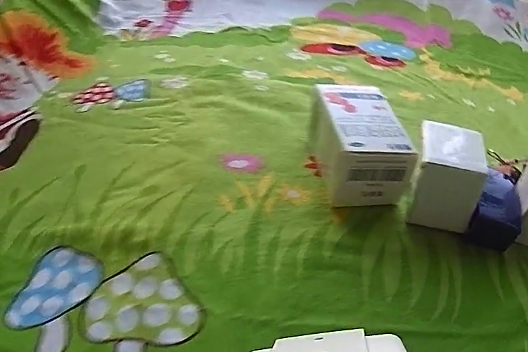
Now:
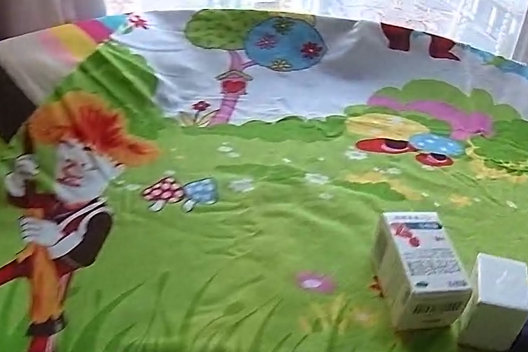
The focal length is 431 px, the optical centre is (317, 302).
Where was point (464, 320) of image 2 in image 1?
[411, 195]
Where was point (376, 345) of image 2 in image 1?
[308, 221]
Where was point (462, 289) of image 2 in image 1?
[405, 152]
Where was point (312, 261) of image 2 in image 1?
[241, 144]
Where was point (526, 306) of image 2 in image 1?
[481, 169]
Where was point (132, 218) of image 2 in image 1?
[58, 121]
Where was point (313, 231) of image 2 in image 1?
[245, 118]
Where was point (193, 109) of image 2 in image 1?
[135, 26]
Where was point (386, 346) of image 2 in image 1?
[320, 222]
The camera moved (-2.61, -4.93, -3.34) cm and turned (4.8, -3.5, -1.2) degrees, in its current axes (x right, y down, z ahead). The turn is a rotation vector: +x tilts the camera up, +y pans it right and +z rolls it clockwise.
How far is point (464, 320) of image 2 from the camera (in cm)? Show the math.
In image 1: (411, 195)
Lens distortion: too large to triangulate
Depth: about 25.0 cm
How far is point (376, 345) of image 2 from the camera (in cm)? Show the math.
In image 1: (308, 221)
Lens distortion: small
With the camera's turn undone = (308, 221) rotated by (-4.8, 3.5, 1.2) degrees = (336, 258)
Parallax in y = 258 - 345 = -87 px
Pixels from centre = 258 - 302 = -44 px
Depth = (focal length * move down - pixels from centre * move ahead) / parallax = (431 * (-4.93) - (-44) * (-3.34)) / (-87) = (-2124.83 - 146.96) / (-87) = -2271.79 / (-87) = 26.1 cm
